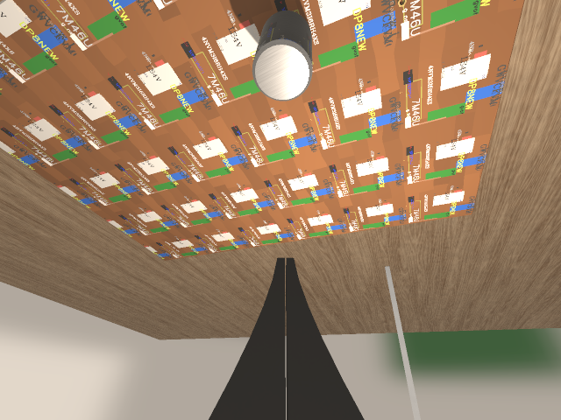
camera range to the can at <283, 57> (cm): 31.2
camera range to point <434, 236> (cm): 203.0
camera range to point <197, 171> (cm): 62.3
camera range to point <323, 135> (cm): 52.2
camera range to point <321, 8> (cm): 36.4
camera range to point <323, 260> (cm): 243.0
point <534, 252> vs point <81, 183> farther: point <534, 252>
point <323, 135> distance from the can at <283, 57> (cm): 22.7
